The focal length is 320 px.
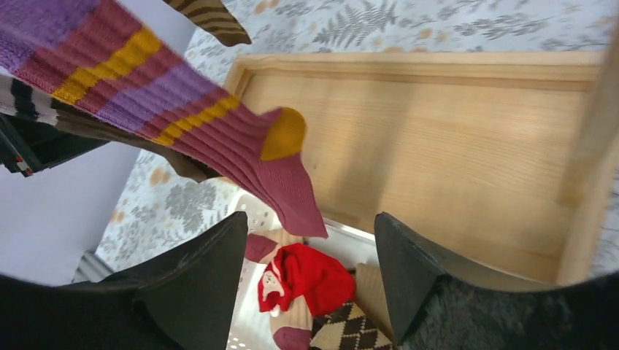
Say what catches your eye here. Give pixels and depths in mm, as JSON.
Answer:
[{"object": "purple-orange sock", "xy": [219, 138], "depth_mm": 206}, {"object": "argyle sock", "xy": [350, 328], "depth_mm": 327}, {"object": "red sock", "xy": [303, 281], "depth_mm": 394}]

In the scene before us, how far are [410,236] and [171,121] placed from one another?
0.147m

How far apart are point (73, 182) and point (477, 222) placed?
0.849m

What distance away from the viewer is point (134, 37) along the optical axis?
0.435 ft

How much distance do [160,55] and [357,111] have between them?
36.4 cm

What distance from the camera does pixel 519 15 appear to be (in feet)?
1.299

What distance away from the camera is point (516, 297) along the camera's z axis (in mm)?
45

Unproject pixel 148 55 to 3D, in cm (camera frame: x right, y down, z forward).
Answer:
(-7.3, -5.5, 13.9)

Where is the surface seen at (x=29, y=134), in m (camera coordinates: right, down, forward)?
(-0.274, -0.043, 0.303)

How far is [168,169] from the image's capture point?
0.700 m

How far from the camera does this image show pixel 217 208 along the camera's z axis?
57.7cm

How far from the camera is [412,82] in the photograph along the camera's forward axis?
0.438m

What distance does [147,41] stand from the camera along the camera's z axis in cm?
13.6

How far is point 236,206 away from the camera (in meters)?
0.465

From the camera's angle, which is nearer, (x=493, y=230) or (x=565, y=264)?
(x=565, y=264)

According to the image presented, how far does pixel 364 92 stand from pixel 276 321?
348mm

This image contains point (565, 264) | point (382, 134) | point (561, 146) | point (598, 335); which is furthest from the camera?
point (382, 134)

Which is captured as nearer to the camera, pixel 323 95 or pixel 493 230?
pixel 493 230
